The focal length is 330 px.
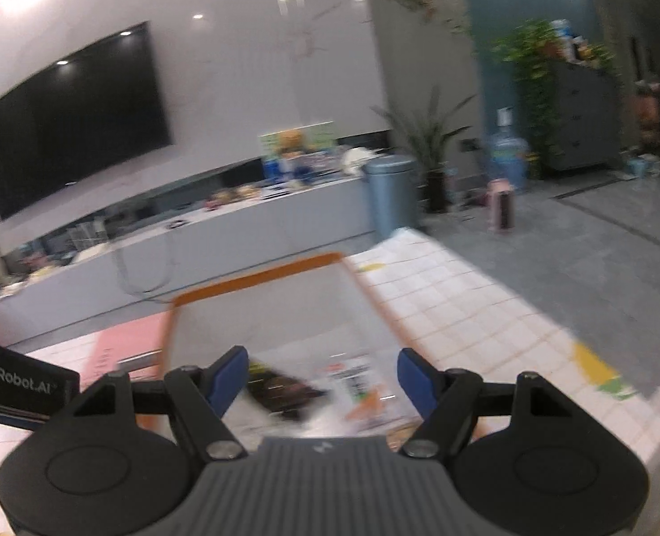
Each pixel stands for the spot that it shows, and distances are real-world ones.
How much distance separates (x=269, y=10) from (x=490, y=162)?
1.698 meters

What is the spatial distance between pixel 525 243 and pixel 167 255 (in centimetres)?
172.5

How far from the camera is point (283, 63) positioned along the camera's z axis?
5.033 feet

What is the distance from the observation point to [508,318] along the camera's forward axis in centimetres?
40.1

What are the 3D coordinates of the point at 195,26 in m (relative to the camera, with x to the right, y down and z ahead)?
(-0.692, -1.261, 1.293)

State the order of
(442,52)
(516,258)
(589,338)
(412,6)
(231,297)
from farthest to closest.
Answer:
(442,52), (412,6), (516,258), (589,338), (231,297)

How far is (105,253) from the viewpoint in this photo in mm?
1395

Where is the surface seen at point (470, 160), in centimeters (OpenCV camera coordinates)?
(98.1, -75.1, 211.2)

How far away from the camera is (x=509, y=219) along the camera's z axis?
1461 millimetres

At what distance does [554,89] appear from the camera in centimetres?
173.0

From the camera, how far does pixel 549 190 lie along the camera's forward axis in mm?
1948

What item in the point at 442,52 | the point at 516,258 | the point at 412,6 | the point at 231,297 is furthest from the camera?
the point at 442,52

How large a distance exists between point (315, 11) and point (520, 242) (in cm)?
162.4

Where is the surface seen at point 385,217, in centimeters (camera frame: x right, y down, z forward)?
(26.6, -24.3, 157.9)

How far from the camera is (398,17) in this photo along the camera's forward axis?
1574mm

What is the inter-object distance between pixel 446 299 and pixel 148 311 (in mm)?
1459

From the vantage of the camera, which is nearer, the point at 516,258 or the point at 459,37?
the point at 516,258

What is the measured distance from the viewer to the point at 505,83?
1907 mm

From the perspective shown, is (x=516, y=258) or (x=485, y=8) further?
(x=485, y=8)

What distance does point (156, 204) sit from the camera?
1652 millimetres

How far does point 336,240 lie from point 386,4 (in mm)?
1491

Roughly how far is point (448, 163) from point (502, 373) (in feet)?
6.641
